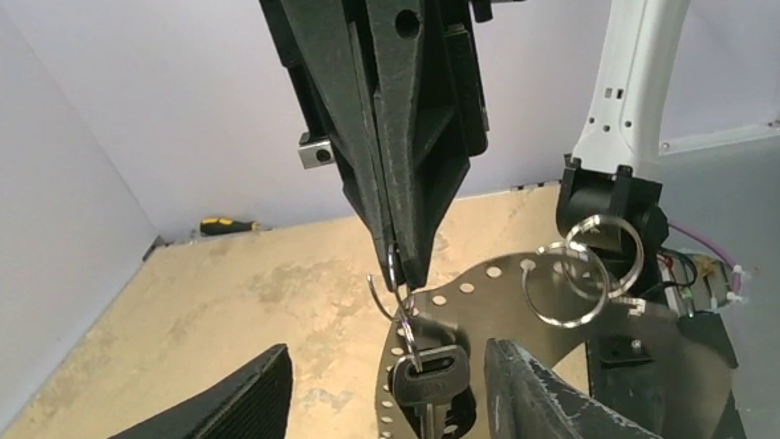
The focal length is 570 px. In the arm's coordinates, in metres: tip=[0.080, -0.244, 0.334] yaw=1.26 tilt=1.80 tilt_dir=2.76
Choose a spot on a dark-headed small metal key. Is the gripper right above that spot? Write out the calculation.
Dark-headed small metal key: at (423, 390)
Going straight down, the gripper lands: below the picture
Offset right in the picture ≈ 0.000 m
Offset up in the picture ≈ 0.005 m
Picture right, in the arm's axes = (cos(yaw), sin(yaw)) = (cos(1.26), sin(1.26)) = (0.306, 0.952)
Picture up, in the arm's axes = (-sin(yaw), cos(yaw)) = (-0.952, 0.306)
Move = offset right · picture right + offset up · picture up = 0.000 · (0.306, 0.952) + 0.005 · (-0.952, 0.306) = (-0.005, 0.002) m
Target = tip + move = (0.080, -0.244) + (-0.005, 0.002) = (0.075, -0.242) m
Length of the move = √((-0.005)² + 0.002²) = 0.005 m
Lined up (within 0.02 m)? 0.005 < 0.02, so yes
